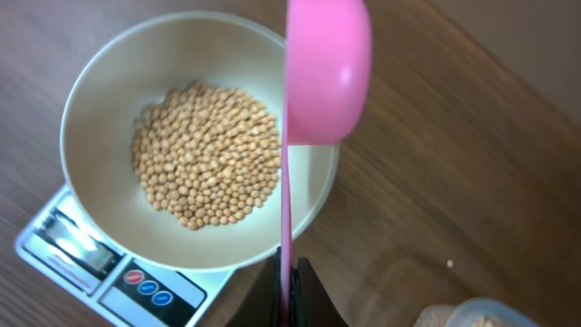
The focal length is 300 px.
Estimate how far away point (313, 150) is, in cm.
22.2
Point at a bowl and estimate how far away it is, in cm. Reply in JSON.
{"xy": [214, 48], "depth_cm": 22.4}
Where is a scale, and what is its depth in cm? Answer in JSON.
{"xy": [142, 294], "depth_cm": 23.5}
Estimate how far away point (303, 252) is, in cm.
28.4
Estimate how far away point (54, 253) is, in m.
0.229
